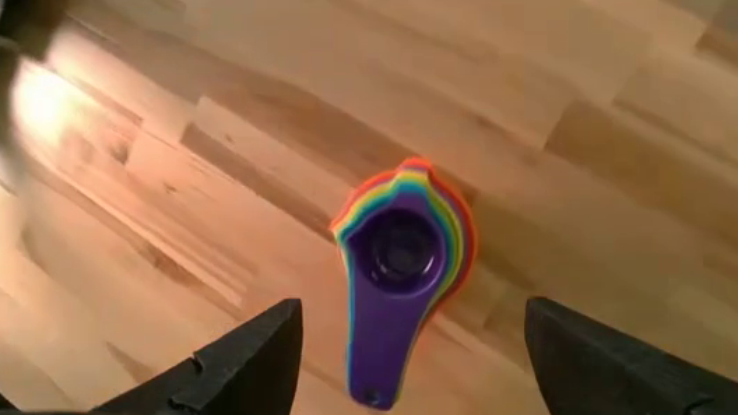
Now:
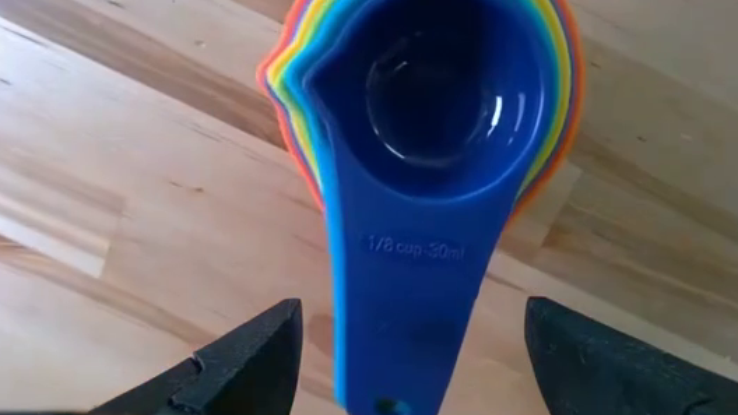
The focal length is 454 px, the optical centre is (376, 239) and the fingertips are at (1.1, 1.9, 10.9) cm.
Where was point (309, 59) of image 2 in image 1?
[348, 229]
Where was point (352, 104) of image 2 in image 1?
[365, 250]
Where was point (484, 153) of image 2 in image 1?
[420, 279]
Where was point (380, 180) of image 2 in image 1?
[371, 285]
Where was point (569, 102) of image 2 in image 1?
[457, 263]
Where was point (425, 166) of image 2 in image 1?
[394, 281]
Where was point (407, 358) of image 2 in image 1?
[379, 366]
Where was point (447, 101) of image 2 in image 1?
[408, 253]
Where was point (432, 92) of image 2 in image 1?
[402, 249]
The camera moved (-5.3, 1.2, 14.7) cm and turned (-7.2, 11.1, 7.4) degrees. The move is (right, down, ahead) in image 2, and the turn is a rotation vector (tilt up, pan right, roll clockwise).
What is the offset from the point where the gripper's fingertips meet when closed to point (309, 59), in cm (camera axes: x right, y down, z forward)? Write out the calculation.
Same point in image 1: (348, 229)
Lens distortion: small
Corrected for the turn = (348, 229) rotated by (7.2, -11.1, -7.4) degrees = (252, 180)
Parallax in y = 180 − 59 = 121 px
Pixels from centre = 180 − 239 = -59 px
Depth = (focal length × move down − pixels from centre × move ahead) ÷ parallax = (454 × 1.2 − (-59) × 14.7) ÷ 121 = (544.8 − (-867.3)) ÷ 121 = 1412.1 ÷ 121 = 11.7 cm
Right of the camera = (x − centre x) × depth ÷ focal length = (309 − 376) × 11.7 ÷ 454 = -1.7 cm
Down from the camera = (y − centre y) × depth ÷ focal length = (59 − 239) × 11.7 ÷ 454 = -4.6 cm
Offset = (right, down, depth) − fingertips = (-1.7, -4.6, 11.7) − (1.1, 1.9, 10.9) = (-2.8, -6.5, 0.8) cm
If I closed now, would that point be between the fingertips? no
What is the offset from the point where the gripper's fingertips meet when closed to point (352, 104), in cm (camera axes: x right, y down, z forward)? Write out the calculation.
Same point in image 1: (365, 250)
Lens distortion: small
Corrected for the turn = (365, 250) rotated by (7.2, -11.1, -7.4) degrees = (273, 200)
Parallax in y = 200 − 104 = 96 px
Pixels from centre = 200 − 239 = -39 px
Depth = (focal length × move down − pixels from centre × move ahead) ÷ parallax = (454 × 1.2 − (-39) × 14.7) ÷ 96 = (544.8 − (-573.3)) ÷ 96 = 1118.1 ÷ 96 = 11.6 cm
Right of the camera = (x − centre x) × depth ÷ focal length = (352 − 376) × 11.6 ÷ 454 = -0.6 cm
Down from the camera = (y − centre y) × depth ÷ focal length = (104 − 239) × 11.6 ÷ 454 = -3.4 cm
Offset = (right, down, depth) − fingertips = (-0.6, -3.4, 11.6) − (1.1, 1.9, 10.9) = (-1.7, -5.3, 0.7) cm
If I closed now, would that point be between the fingertips? no
